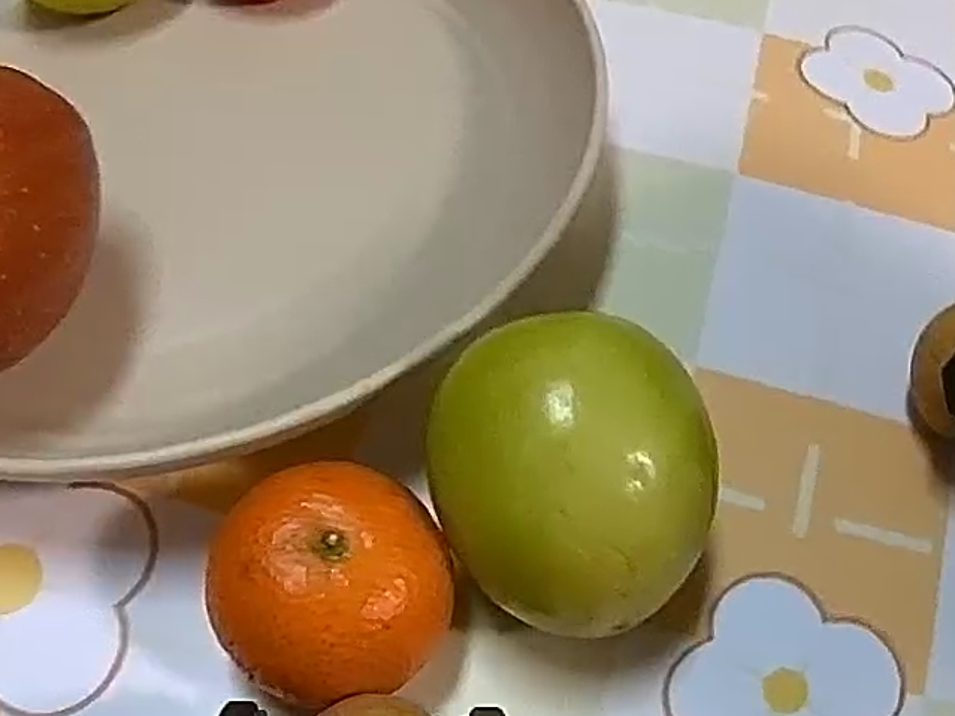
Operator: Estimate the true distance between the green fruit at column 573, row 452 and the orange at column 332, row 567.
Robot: Around 38 mm
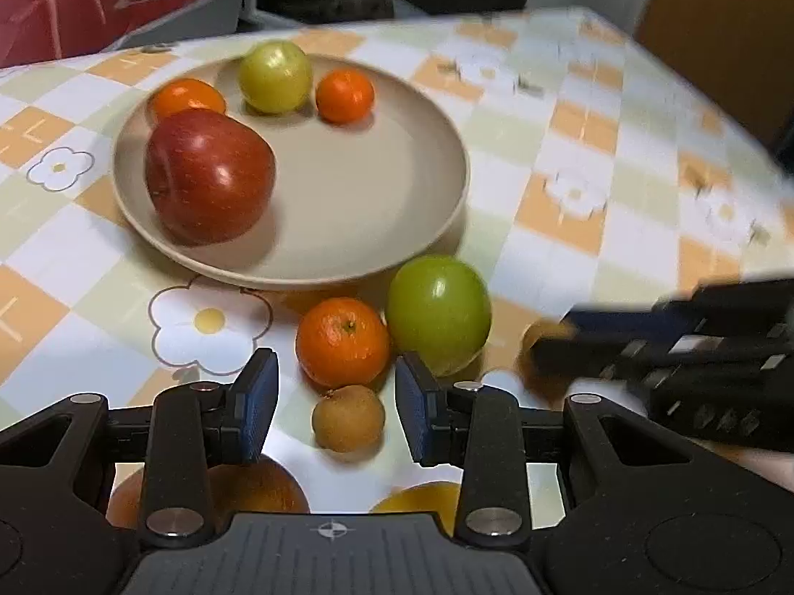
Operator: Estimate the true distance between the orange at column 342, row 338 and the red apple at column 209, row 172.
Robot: Around 93 mm
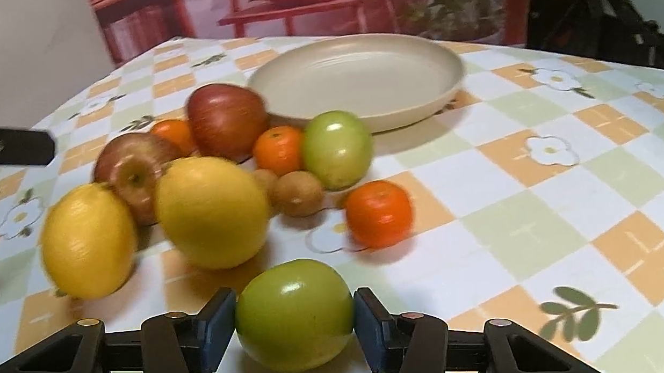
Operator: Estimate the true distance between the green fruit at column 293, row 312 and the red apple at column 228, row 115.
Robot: Around 176 mm
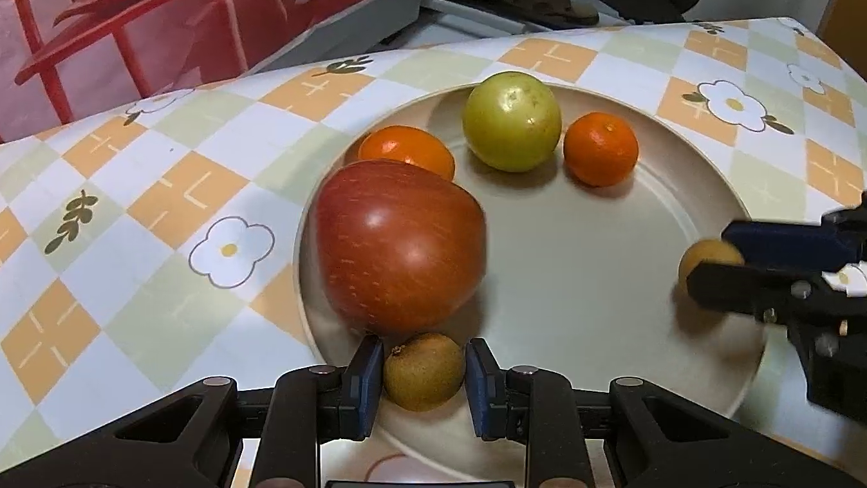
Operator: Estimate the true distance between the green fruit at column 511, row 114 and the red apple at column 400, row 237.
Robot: Around 101 mm
